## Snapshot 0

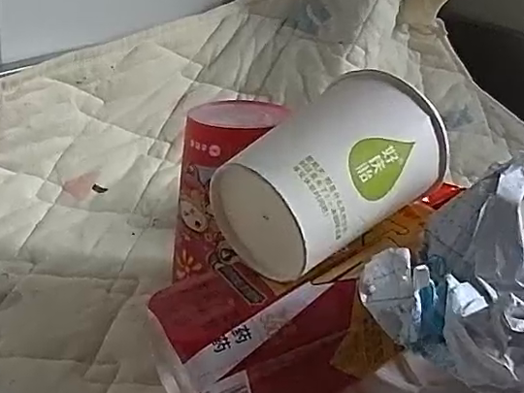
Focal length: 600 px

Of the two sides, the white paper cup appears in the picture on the right.
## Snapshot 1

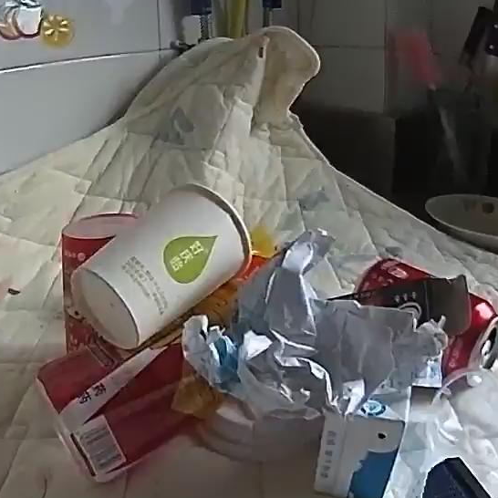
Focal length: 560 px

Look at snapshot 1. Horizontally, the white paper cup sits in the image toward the left.
